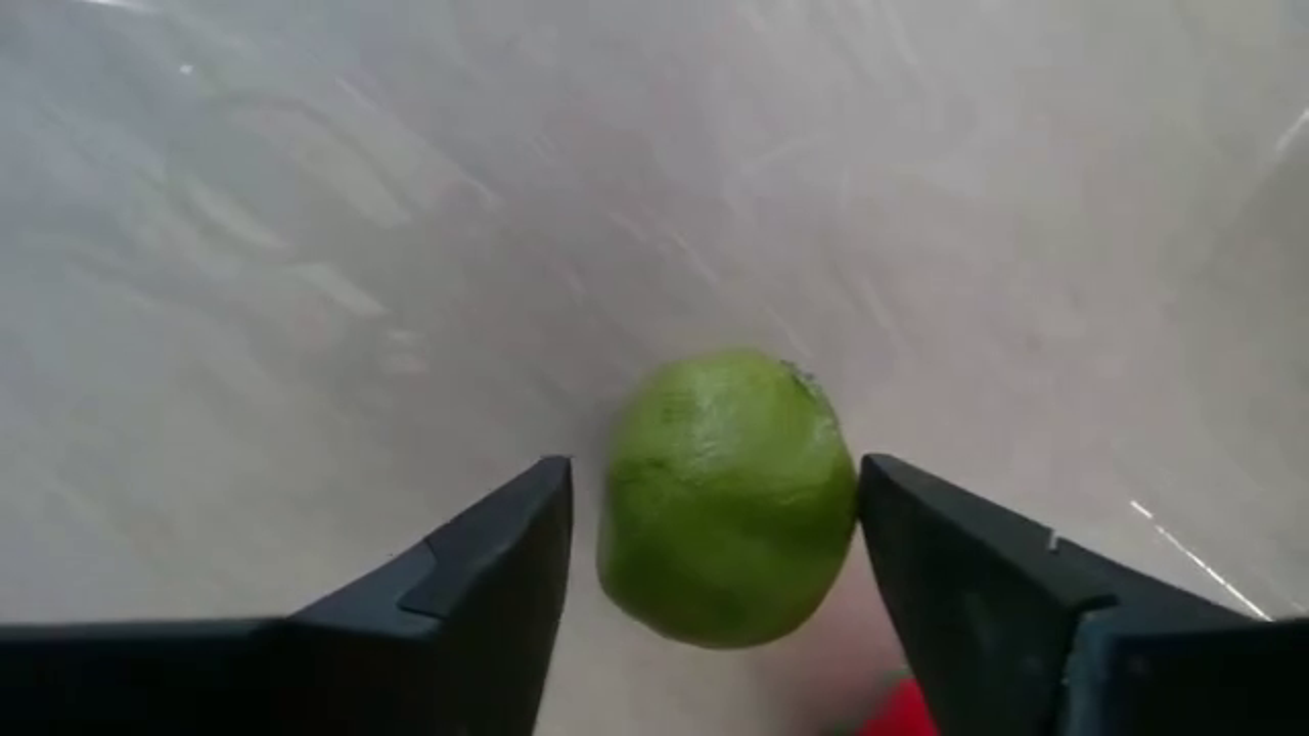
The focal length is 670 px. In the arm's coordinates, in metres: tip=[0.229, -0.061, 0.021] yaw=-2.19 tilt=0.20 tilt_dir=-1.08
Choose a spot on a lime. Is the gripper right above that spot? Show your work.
Lime: at (729, 479)
Where the gripper would land: (729, 482)
Gap right in the image ~ -0.002 m
Gap up in the image ~ 0.002 m
Image right, in the arm's axes = (cos(yaw), sin(yaw)) = (cos(-2.19), sin(-2.19)) = (-0.580, -0.814)
Image up, in the arm's axes = (-sin(yaw), cos(yaw)) = (0.814, -0.580)
Move = gap right * image right + gap up * image up = -0.002 * (-0.580, -0.814) + 0.002 * (0.814, -0.580) = (0.003, 0.000) m
New position = tip + move = (0.229, -0.061) + (0.003, 0.000) = (0.232, -0.061) m
Length of the move = sqrt(0.003**2 + 0.000**2) = 0.003 m
Lined up (within 0.02 m)? 0.003 < 0.02, so yes
